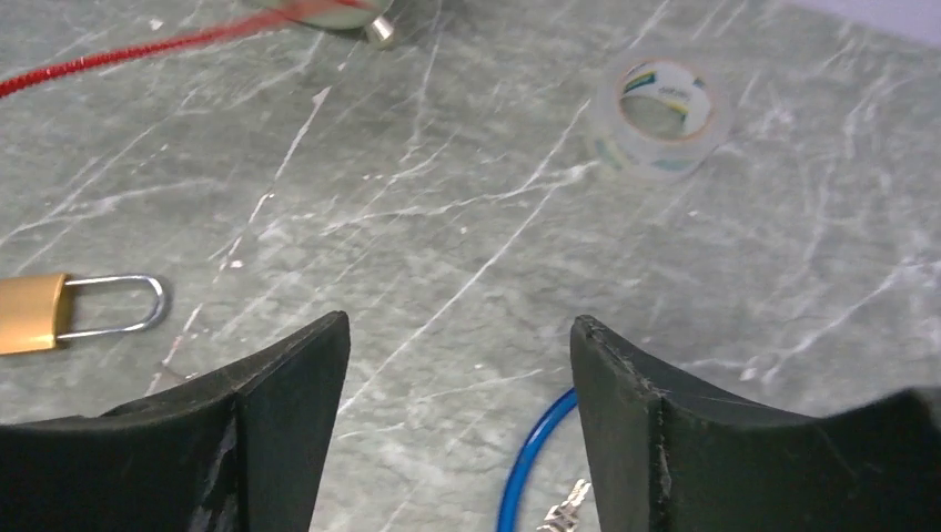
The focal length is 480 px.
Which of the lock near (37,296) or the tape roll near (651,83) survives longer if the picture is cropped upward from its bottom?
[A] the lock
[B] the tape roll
B
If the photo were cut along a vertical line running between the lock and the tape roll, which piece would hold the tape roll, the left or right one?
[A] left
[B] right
B
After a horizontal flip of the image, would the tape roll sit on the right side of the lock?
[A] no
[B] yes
A
